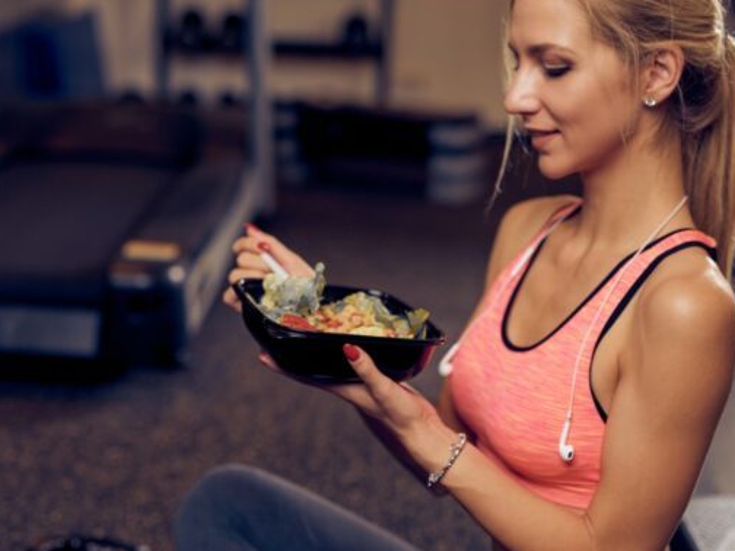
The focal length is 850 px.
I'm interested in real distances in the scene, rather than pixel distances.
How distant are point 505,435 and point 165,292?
1.55 m

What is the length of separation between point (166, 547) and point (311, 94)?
11.8ft

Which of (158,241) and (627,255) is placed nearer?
(627,255)

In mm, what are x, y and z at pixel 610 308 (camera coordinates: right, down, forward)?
(249, 34, 879)

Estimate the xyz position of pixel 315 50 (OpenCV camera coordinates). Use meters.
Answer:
(-0.29, -1.28, 4.79)

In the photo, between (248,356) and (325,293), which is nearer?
(325,293)

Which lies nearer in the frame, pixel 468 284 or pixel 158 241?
pixel 158 241

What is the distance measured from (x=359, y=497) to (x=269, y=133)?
2116 mm

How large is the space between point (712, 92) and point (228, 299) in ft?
1.87

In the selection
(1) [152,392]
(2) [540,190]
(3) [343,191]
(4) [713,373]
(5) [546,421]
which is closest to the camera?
(4) [713,373]

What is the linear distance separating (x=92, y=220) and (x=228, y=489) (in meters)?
1.83

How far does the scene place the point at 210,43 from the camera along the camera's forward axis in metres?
4.71

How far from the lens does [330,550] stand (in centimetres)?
105

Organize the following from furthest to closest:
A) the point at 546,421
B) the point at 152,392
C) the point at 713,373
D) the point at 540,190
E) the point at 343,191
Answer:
the point at 343,191
the point at 540,190
the point at 152,392
the point at 546,421
the point at 713,373

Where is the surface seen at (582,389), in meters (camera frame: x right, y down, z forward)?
(0.22, 0.12, 0.88)

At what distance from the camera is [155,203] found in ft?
9.28

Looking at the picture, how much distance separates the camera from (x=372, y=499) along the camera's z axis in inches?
76.3

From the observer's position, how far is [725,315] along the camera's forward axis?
767 mm

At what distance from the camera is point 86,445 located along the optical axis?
2.10 m

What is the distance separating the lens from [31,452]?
81.1 inches

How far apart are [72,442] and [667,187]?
168 centimetres

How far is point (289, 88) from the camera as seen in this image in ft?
17.6

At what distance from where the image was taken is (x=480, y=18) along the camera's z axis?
5039 mm
